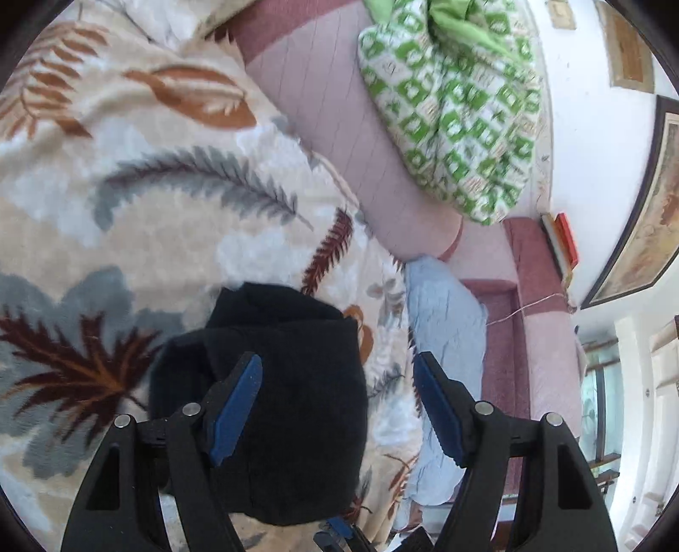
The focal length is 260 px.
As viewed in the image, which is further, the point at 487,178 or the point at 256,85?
the point at 487,178

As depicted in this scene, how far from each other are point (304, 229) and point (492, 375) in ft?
2.429

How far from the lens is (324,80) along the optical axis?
0.953 feet

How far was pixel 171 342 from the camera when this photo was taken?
149 mm

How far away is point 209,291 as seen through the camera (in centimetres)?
18.9

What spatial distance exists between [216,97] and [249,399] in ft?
0.962

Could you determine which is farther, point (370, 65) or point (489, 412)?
point (370, 65)

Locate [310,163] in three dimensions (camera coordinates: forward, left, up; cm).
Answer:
(37.5, 4.3, 19.1)

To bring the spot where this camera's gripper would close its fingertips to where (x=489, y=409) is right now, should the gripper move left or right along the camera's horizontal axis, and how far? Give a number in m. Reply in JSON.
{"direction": "right", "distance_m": 0.050}

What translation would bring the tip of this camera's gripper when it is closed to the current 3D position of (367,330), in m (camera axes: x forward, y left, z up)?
(0.302, -0.049, -0.040)

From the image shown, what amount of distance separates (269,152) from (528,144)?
40.5cm

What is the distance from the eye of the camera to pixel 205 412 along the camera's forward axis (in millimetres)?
70

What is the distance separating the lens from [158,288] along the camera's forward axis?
0.150 m

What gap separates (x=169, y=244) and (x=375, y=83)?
332 millimetres

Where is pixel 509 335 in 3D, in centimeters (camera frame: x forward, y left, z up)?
(71.9, -56.6, -16.5)

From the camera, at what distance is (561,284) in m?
0.676

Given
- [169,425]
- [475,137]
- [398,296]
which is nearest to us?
[169,425]

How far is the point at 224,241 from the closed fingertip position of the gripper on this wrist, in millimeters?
147

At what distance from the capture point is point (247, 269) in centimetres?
22.9

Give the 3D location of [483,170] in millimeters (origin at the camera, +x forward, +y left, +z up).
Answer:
(321, -218, 173)

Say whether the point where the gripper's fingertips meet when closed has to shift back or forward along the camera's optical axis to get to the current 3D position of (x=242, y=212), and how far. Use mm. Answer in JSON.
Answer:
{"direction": "forward", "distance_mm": 102}

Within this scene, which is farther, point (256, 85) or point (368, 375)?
point (368, 375)

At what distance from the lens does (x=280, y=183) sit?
0.971ft

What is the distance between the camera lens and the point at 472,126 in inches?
11.49

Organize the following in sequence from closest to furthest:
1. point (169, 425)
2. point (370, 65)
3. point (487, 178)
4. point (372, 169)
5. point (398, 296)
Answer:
1. point (169, 425)
2. point (370, 65)
3. point (487, 178)
4. point (372, 169)
5. point (398, 296)

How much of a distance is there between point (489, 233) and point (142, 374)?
0.994 metres

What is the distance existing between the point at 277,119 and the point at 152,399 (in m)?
0.362
